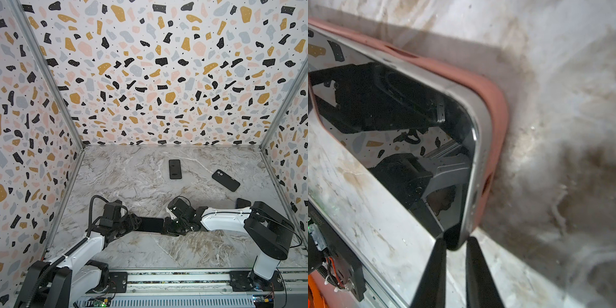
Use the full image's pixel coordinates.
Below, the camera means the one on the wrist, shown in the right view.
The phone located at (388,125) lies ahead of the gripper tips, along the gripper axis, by 2.7 centimetres.
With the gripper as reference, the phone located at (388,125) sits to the left.
